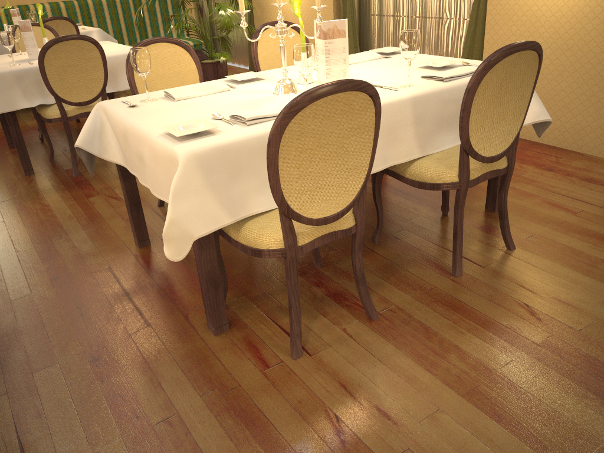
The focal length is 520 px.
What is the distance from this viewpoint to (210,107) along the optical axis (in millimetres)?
2172

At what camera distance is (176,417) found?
1.67 metres

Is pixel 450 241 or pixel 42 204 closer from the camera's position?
pixel 450 241

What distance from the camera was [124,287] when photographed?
93.9 inches

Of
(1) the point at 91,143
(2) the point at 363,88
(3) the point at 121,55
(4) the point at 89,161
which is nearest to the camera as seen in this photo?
(2) the point at 363,88

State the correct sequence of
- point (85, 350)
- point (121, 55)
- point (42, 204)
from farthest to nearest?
point (121, 55) > point (42, 204) > point (85, 350)

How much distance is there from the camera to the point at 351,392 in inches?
67.3

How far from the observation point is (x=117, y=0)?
7539mm

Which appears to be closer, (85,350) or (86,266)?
(85,350)

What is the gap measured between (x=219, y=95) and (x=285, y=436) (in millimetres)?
1498

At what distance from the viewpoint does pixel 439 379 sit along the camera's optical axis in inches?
68.2

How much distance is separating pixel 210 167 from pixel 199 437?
0.84m

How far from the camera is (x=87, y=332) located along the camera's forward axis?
2.10 m

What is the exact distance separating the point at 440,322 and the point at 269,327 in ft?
2.16

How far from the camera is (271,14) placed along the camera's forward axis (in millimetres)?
6135

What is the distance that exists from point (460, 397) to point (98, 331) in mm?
1401

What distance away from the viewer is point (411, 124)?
2.16 meters

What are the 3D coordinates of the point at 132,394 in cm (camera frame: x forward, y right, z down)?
(177, -57, 57)

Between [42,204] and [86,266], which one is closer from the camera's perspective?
[86,266]

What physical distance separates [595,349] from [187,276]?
5.49 ft

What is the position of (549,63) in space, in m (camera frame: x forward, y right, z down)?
(3.50, 1.66, -1.09)

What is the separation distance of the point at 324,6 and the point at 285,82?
34cm

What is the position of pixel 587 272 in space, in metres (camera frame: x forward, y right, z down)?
(2.23, 1.22, 0.20)
